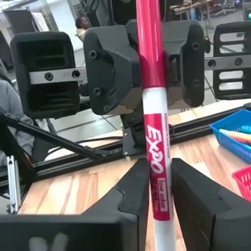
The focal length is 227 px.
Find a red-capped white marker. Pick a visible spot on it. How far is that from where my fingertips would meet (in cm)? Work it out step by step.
Where the fingertips would meet: at (158, 165), depth ≈ 10.9 cm
Red-capped white marker: at (151, 104), depth ≈ 10.1 cm
Ahead = object depth − fingertip depth = 10.1 − 10.9 = -0.8 cm
Right of the fingertips ≈ -0.4 cm
Down from the fingertips ≈ -2.8 cm
Distance = √(ahead² + right² + down²) = √((-0.8)² + (-0.4)² + (-2.8)²) = 2.9 cm
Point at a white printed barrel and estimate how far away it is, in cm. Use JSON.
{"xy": [157, 167], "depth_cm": 10.1}
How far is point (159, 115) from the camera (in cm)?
10.1
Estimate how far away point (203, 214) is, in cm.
6.5
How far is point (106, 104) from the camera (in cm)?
15.7
